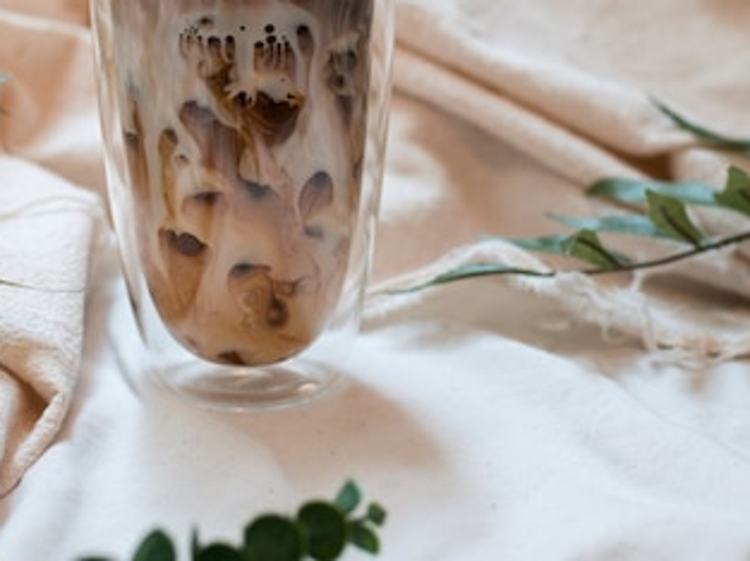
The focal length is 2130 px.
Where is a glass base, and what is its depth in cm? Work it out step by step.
Location: (248, 384)
Opposite edges: (156, 382), (341, 379)
Size in pixels = √((341 − 156)² + (382 − 379)²) = 185 px
Real size ≈ 5.2 cm
Depth = focal length × real size / size in pixels = 2130 × 5.2 / 185 = 59.9 cm
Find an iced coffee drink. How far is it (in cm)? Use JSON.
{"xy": [243, 97], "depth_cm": 57.4}
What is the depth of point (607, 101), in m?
0.701
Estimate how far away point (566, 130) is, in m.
0.704
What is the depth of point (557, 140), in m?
0.695
